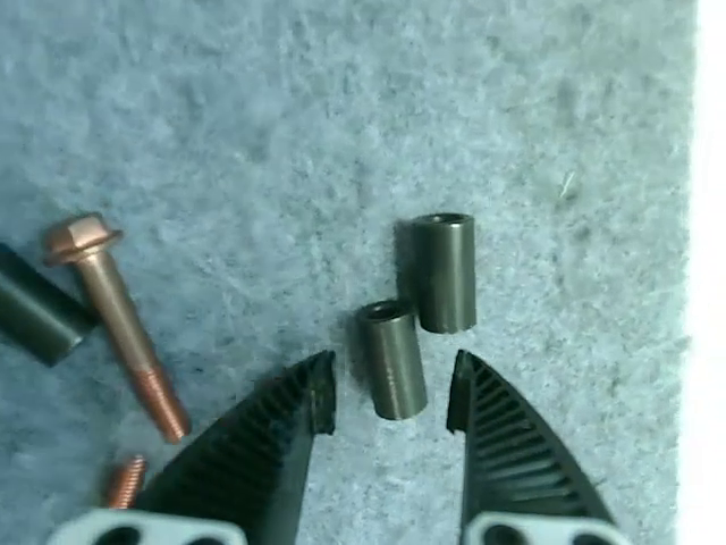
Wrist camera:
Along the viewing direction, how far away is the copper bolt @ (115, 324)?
6 in
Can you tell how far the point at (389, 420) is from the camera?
6 in
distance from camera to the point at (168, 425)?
6 in
